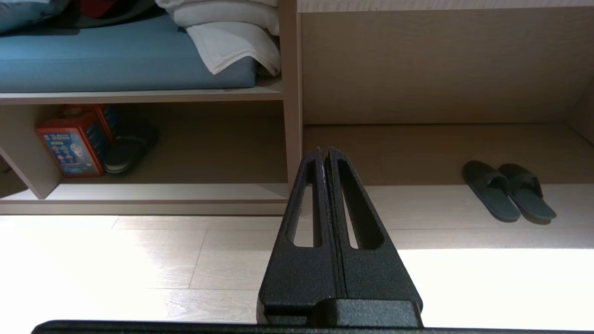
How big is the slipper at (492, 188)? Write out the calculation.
True size: about 25.9 cm
Opposite edges: (471, 161), (516, 219)
Size in pixels = sqrt((516 - 471)^2 + (219 - 161)^2) = 73 px
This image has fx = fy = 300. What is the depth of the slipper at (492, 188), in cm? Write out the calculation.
Distance from the camera = focal length * true size / size in pixels = 300 * 25.9 / 73 = 106.4 cm
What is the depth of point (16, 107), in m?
0.869
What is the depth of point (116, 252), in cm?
89.9
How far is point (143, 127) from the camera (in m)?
1.150
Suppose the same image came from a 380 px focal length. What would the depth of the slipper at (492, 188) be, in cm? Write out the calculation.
Distance from the camera = focal length * true size / size in pixels = 380 * 25.9 / 73 = 134.8 cm
